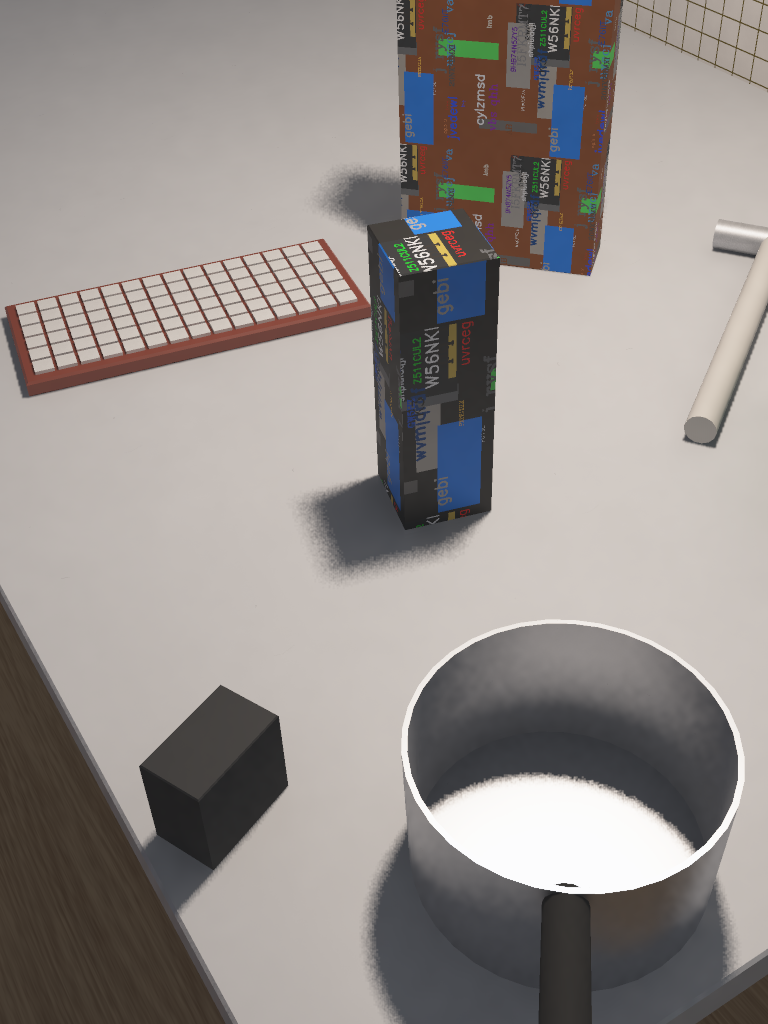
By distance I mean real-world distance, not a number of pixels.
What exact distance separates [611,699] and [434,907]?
0.159m

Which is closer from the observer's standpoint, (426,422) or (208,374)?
(426,422)

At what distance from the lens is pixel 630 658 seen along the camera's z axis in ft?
2.239

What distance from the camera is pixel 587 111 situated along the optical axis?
103.5 centimetres

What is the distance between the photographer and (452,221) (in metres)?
0.793

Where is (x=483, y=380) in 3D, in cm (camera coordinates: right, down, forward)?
(6.6, -8.7, 81.7)

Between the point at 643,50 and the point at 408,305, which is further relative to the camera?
the point at 643,50

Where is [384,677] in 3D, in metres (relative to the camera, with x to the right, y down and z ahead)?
(0.000, 0.104, 0.781)

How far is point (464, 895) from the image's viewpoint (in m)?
0.599

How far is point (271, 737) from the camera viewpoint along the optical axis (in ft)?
2.233

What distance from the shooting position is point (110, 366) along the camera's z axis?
1.029 metres

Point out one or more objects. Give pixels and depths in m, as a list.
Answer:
- box (215, 776): 0.649 m
- keyboard (181, 315): 1.081 m

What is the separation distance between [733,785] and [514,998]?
153 millimetres

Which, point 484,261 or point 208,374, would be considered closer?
point 484,261

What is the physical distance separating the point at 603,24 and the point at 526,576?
0.461 m

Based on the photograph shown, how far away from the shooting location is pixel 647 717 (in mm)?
700

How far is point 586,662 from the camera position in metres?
0.698

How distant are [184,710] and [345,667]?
10.4 cm
